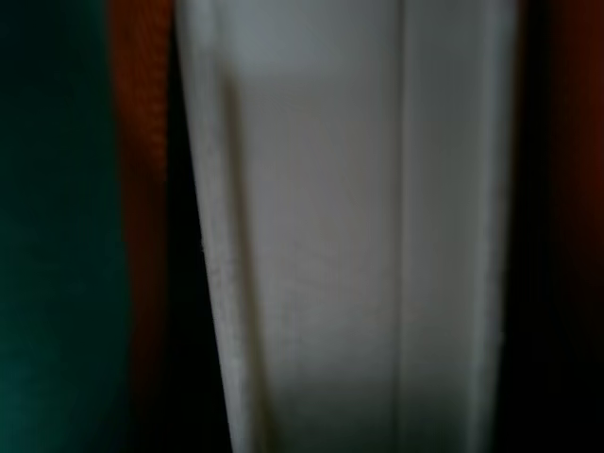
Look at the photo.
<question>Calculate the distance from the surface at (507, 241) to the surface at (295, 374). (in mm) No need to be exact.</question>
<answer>Approximately 44 millimeters</answer>
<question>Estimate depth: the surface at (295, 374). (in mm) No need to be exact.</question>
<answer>Approximately 61 millimeters</answer>
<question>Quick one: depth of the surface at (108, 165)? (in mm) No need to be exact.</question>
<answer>Approximately 56 millimeters</answer>
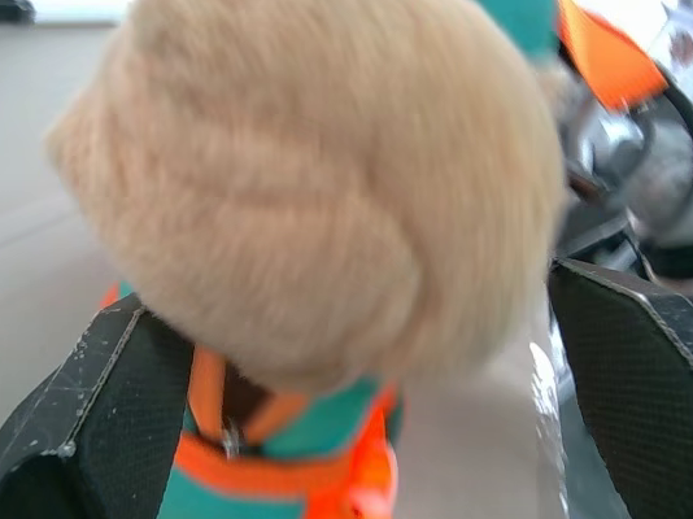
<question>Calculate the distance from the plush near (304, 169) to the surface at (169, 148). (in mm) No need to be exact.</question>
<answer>Approximately 19 millimeters</answer>
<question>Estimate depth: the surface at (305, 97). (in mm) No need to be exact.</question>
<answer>Approximately 68 millimeters</answer>
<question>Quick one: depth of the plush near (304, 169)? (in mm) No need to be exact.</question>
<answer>Approximately 68 millimeters</answer>
